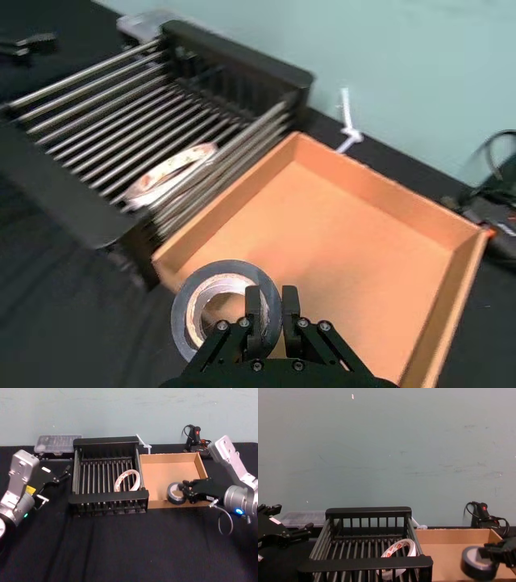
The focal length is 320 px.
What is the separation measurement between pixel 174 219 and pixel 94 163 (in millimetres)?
154

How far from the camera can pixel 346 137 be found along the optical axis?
402 millimetres

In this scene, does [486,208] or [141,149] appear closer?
[486,208]

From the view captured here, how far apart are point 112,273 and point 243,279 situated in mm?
146

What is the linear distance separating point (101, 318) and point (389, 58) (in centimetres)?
37.6

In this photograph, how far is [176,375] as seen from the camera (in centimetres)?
22.4

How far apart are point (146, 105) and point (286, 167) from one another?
7.83 inches

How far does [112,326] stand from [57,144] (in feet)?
0.746

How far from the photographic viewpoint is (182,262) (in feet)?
0.894

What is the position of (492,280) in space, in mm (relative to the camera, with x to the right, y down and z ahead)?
(210, 74, 284)

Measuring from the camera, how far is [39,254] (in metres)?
0.280

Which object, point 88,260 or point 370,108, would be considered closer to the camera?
point 88,260

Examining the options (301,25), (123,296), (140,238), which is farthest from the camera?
(301,25)

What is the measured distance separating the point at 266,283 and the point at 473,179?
0.308 meters

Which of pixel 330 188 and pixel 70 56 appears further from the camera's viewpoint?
pixel 70 56

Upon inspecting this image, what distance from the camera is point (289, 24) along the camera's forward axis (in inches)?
15.85

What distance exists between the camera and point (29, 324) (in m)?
0.242

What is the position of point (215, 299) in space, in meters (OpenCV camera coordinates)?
(-0.036, 0.082, 0.259)

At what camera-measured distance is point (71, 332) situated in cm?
23.9

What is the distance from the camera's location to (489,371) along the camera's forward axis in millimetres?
236

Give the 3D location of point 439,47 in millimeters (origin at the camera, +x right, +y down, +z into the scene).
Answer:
(177, -148, 310)

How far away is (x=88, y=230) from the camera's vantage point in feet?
0.642

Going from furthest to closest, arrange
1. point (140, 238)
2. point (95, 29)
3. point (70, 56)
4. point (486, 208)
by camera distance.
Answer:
point (95, 29)
point (70, 56)
point (486, 208)
point (140, 238)
